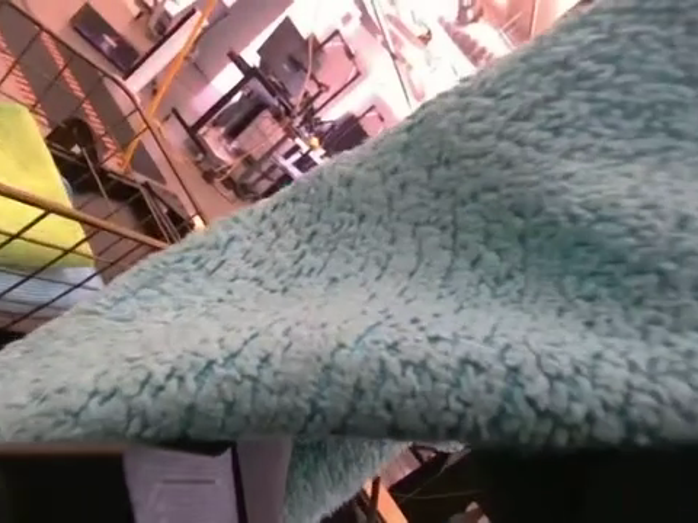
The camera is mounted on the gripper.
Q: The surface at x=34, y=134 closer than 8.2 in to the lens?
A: Nope
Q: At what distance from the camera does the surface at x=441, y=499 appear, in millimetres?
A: Roughly 889 mm
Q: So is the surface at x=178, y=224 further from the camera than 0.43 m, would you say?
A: Yep
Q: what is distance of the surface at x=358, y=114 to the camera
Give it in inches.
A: Roughly 152 in
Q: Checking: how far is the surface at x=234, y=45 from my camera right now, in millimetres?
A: Roughly 3867 mm
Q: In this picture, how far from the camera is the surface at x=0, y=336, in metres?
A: Roughly 0.29 m
